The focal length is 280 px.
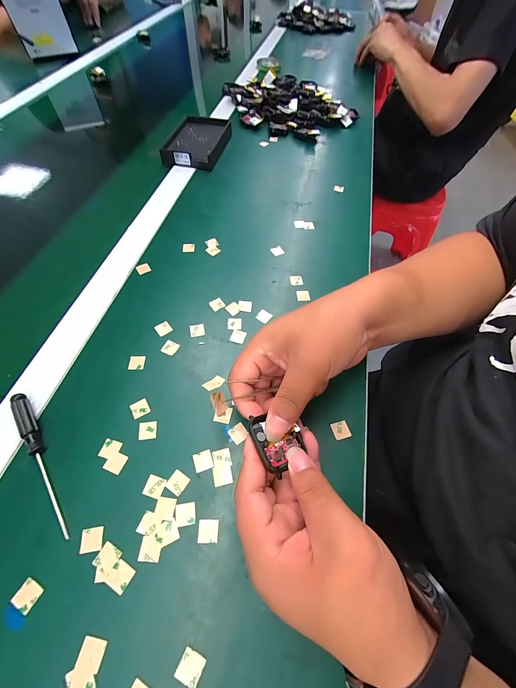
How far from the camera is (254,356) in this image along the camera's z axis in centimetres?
22.9

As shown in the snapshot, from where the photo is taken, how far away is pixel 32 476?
23.1cm

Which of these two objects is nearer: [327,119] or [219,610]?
[219,610]

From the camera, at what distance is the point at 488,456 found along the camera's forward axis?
208 mm

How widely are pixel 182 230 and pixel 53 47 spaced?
82.2 cm

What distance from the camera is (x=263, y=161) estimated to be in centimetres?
50.1

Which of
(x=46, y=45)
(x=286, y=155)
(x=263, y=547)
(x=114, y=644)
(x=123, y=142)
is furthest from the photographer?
(x=123, y=142)

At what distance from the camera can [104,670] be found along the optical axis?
17.9cm

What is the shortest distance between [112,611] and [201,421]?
139mm

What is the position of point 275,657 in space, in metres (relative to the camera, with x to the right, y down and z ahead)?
(0.012, 0.205, 0.183)

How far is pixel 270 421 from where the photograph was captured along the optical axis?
21.3 cm

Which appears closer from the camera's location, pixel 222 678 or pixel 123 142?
pixel 222 678

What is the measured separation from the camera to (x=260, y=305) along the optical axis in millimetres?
336

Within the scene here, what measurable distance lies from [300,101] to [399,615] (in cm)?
76.2

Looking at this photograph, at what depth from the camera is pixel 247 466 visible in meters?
0.193

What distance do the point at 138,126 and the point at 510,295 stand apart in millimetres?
1717

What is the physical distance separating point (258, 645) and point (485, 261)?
0.370 meters

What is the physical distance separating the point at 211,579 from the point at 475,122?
105.1 centimetres

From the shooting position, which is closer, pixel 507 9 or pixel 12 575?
pixel 12 575

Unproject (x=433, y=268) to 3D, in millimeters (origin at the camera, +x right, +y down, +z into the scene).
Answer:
(166, -72, 264)

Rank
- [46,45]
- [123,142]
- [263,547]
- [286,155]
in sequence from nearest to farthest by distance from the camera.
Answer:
1. [263,547]
2. [286,155]
3. [46,45]
4. [123,142]

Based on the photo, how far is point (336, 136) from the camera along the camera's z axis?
1.844 ft

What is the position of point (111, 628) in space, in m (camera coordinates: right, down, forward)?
(-0.099, 0.192, 0.189)
